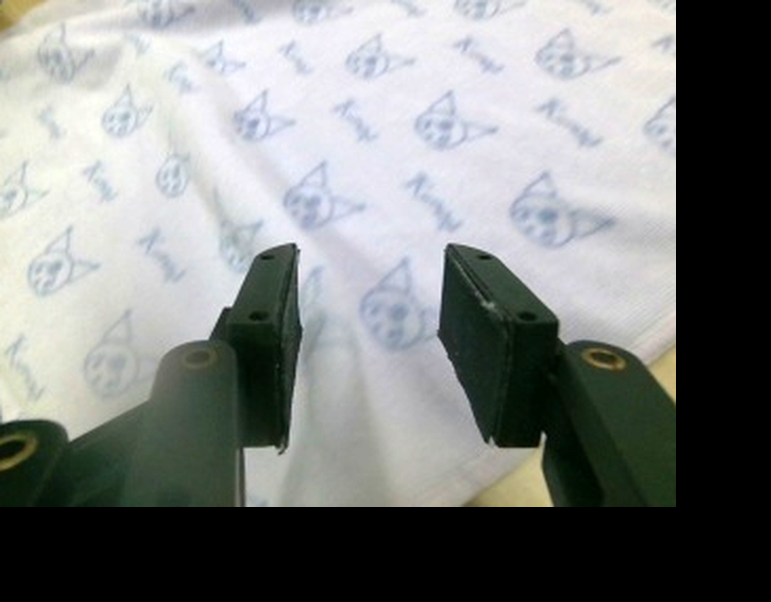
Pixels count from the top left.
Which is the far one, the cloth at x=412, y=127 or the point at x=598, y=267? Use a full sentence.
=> Between the point at x=598, y=267 and the cloth at x=412, y=127, the one that lies farther from the camera is the cloth at x=412, y=127.
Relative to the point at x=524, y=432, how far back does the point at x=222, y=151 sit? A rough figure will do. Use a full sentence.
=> How much farther the point at x=222, y=151 is than the point at x=524, y=432 from the camera: 12 centimeters.
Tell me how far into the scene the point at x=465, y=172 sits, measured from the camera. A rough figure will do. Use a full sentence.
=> The z-distance from the camera to the point at x=465, y=172 is 17 centimeters.
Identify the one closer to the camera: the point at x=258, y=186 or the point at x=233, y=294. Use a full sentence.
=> Of the point at x=258, y=186 and the point at x=233, y=294, the one in front from the camera's view is the point at x=233, y=294.
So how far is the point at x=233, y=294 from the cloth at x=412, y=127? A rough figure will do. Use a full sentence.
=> The distance separating the point at x=233, y=294 and the cloth at x=412, y=127 is roughly 10 centimeters.
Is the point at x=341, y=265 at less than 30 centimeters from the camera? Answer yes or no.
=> Yes
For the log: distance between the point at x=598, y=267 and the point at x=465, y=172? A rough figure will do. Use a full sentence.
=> The actual distance between the point at x=598, y=267 and the point at x=465, y=172 is close to 6 centimeters.
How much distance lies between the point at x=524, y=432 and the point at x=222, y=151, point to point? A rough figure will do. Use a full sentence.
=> A string stretched from the point at x=524, y=432 to the point at x=222, y=151 would measure 16 centimeters.
